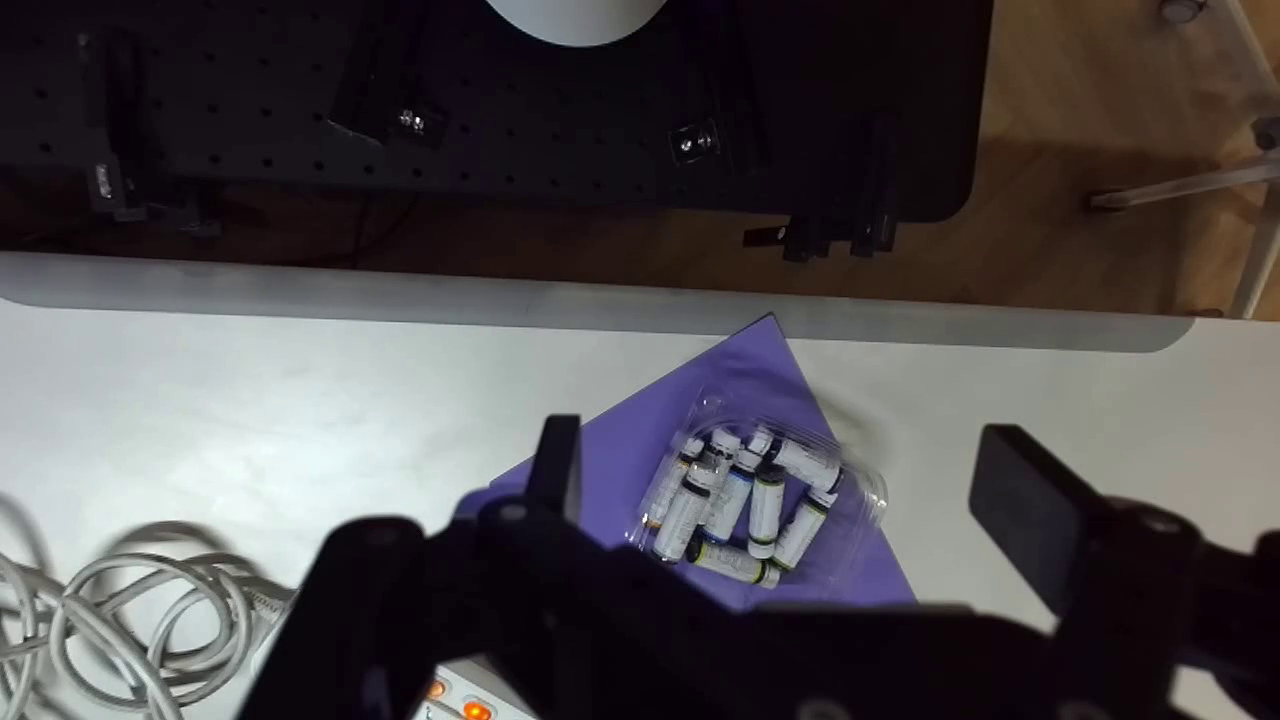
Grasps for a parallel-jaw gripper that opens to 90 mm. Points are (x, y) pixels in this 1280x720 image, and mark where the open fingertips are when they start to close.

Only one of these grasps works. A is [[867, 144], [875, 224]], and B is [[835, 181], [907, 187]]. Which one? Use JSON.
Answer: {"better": "B", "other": "too_narrow"}

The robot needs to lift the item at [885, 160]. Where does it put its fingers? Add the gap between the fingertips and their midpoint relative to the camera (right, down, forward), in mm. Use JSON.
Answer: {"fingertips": [[831, 175], [922, 197]], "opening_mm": 79, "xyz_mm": [178, -135, 558]}

